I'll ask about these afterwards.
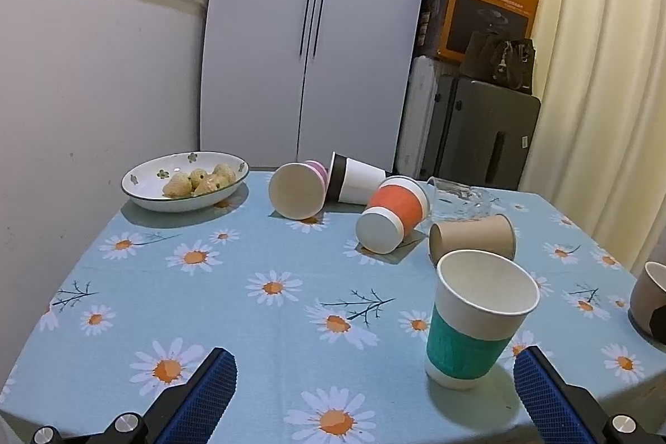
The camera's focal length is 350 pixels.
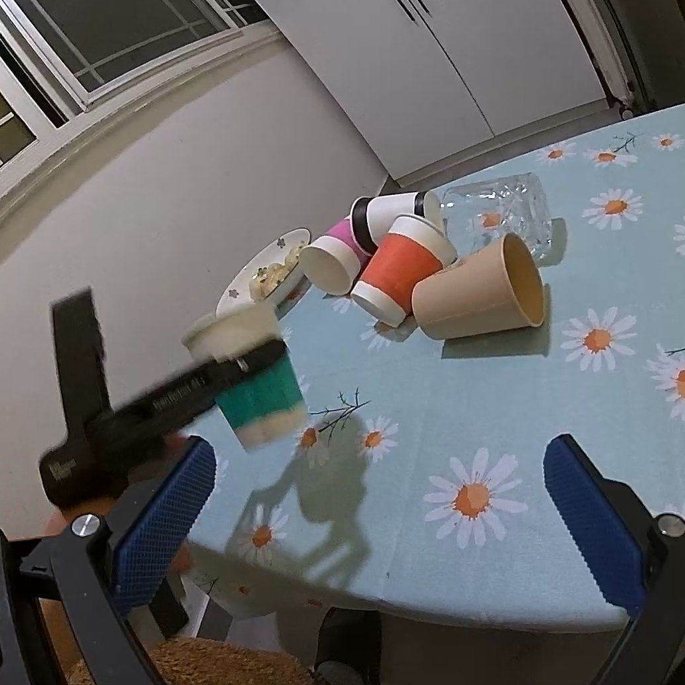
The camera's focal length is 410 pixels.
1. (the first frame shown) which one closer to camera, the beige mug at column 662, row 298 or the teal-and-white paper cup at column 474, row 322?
teal-and-white paper cup
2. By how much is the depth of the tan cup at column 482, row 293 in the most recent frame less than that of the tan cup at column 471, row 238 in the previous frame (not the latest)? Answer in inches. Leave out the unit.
4
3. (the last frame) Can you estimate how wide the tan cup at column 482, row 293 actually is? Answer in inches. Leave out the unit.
2
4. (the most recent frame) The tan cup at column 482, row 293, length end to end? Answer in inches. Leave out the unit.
4
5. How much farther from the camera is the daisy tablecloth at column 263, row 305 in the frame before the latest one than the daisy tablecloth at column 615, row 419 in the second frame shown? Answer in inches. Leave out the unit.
4
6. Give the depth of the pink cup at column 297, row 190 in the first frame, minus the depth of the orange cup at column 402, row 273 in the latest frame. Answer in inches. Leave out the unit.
3
